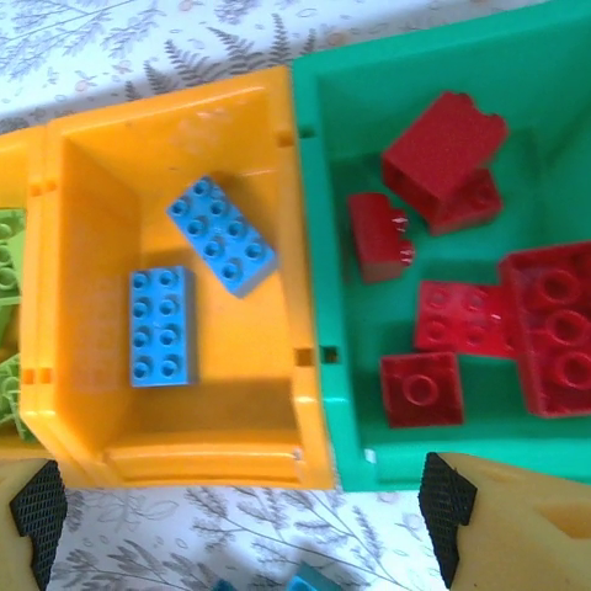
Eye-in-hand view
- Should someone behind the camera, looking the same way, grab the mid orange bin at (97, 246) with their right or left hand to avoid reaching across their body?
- left
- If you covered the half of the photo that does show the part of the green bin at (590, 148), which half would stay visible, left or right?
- left
